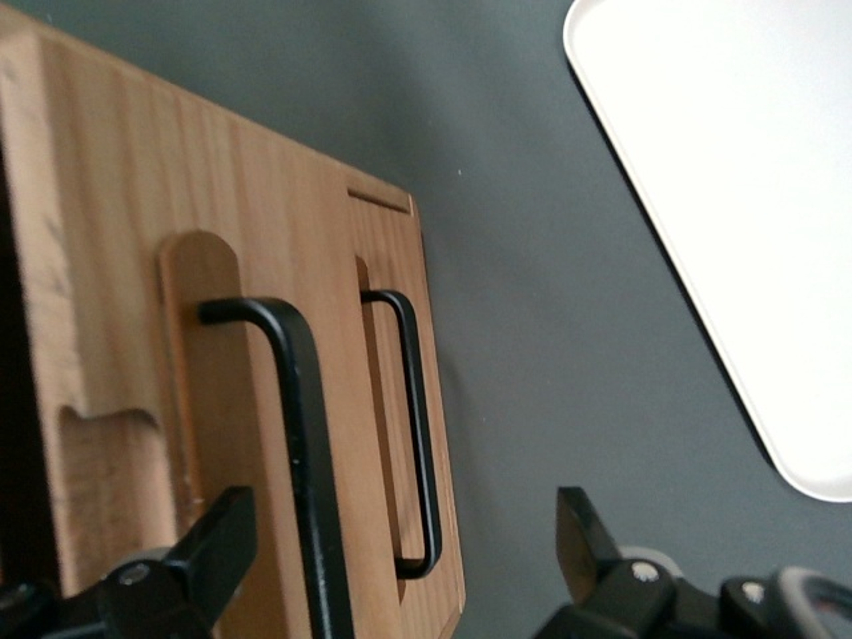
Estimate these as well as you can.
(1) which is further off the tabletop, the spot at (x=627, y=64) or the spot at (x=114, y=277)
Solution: The spot at (x=114, y=277).
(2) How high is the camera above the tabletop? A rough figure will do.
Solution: Around 40 cm.
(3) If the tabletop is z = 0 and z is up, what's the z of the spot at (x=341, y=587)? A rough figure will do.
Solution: Around 27 cm.
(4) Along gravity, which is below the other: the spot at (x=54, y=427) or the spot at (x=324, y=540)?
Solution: The spot at (x=324, y=540).
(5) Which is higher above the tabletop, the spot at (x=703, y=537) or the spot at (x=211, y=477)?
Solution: The spot at (x=211, y=477).
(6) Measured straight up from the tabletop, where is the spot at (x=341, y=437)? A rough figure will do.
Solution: Around 20 cm.
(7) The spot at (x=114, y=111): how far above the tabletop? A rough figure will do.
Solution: Around 30 cm.
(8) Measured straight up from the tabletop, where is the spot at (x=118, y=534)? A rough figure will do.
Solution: Around 31 cm.
